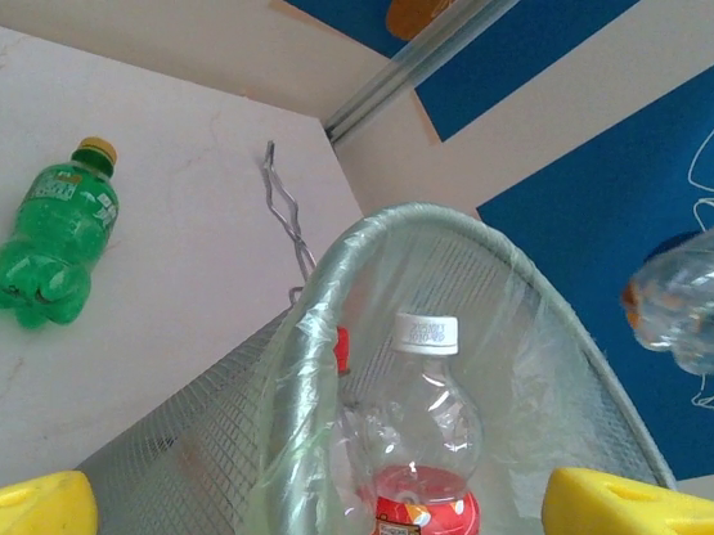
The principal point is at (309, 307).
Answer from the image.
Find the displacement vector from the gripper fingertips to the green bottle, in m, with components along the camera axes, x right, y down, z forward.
(-0.167, -0.055, 0.215)
